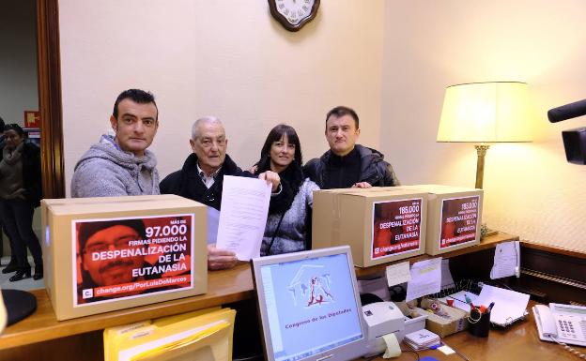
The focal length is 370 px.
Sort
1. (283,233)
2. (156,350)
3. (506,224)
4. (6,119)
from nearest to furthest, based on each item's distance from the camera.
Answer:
(156,350)
(283,233)
(506,224)
(6,119)

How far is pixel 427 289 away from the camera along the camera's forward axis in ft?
4.31

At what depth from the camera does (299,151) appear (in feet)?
5.71

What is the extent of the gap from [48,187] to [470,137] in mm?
1906

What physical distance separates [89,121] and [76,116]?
2.1 inches

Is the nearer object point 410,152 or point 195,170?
point 195,170

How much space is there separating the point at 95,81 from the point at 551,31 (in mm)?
2074

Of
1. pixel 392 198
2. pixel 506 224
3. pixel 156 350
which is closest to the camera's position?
pixel 156 350

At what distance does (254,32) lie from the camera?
6.91ft

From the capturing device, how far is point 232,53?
6.70 feet

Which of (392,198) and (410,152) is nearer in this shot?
(392,198)

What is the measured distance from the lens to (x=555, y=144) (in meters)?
1.65

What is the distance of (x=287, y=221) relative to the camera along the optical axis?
4.74 feet

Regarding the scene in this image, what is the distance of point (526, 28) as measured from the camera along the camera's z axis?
5.76ft

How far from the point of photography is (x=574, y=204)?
1593 millimetres

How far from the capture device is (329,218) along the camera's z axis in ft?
3.91

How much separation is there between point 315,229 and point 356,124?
83 cm

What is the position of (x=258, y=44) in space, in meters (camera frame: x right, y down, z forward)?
(-0.20, -0.78, 2.13)

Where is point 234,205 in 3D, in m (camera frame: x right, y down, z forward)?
(-0.17, 0.07, 1.07)

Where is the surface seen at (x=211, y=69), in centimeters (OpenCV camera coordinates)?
(-44, -59, 198)

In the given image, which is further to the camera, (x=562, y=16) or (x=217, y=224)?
(x=562, y=16)

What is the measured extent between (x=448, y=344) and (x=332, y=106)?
1.64 meters

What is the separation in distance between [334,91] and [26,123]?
3314mm
